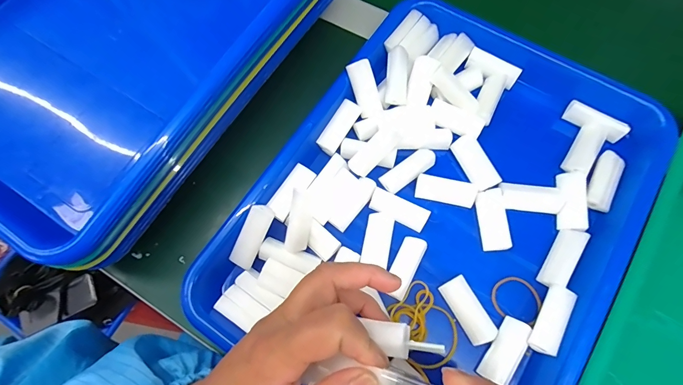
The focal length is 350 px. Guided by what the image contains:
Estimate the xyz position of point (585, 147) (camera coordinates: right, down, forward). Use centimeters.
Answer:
(19.6, -3.6, 28.0)

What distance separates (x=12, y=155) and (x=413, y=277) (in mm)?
317

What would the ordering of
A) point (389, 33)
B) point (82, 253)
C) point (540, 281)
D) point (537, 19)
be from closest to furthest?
point (82, 253), point (540, 281), point (389, 33), point (537, 19)

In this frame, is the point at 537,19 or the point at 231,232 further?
the point at 537,19

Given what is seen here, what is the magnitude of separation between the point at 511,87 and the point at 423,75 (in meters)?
0.081

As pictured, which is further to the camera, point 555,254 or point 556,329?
point 555,254

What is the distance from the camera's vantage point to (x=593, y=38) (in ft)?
2.622

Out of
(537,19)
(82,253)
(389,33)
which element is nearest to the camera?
(82,253)

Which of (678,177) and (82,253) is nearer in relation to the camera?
(82,253)

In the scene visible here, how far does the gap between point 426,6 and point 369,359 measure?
0.288m

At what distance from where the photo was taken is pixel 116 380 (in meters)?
0.188

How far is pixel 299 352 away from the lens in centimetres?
15.9

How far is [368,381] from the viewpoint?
160 mm

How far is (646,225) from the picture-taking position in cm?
24.5

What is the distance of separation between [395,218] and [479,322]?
93 millimetres

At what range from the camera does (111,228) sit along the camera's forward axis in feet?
0.752

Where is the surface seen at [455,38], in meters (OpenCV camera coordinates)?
(0.101, -0.136, 0.309)

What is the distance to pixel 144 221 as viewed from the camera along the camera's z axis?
254 millimetres

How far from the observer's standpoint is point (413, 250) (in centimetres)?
25.8

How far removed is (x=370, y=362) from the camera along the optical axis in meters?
0.167

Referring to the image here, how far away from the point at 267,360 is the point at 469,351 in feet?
0.505

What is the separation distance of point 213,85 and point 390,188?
154 mm

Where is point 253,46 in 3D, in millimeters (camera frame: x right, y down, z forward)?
(-66, -110, 262)
